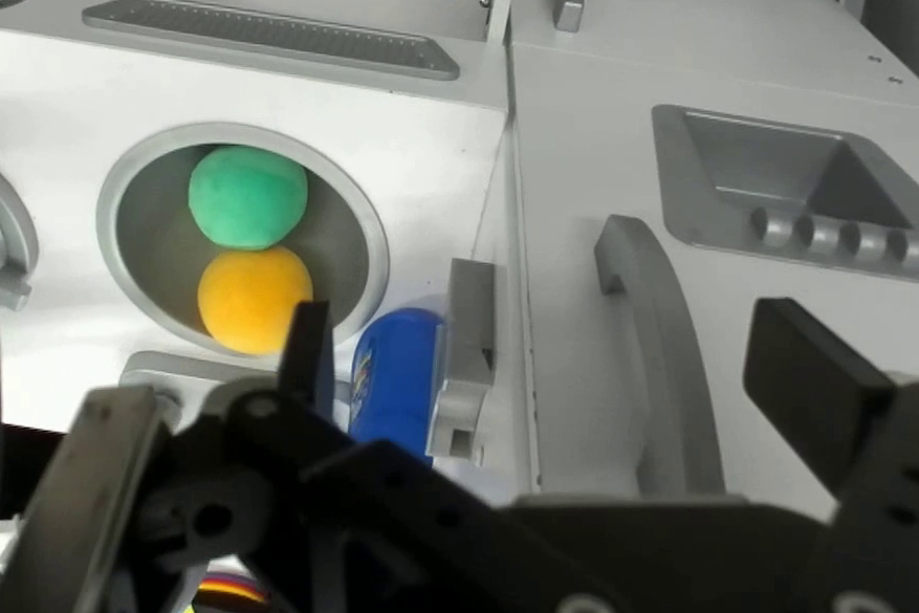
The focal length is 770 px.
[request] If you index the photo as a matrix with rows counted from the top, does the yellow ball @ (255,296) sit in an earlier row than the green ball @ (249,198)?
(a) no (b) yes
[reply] a
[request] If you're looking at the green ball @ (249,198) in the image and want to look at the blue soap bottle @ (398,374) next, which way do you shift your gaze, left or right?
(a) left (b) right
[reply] b
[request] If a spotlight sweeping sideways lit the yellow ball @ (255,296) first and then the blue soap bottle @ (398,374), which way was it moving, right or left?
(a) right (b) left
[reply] a
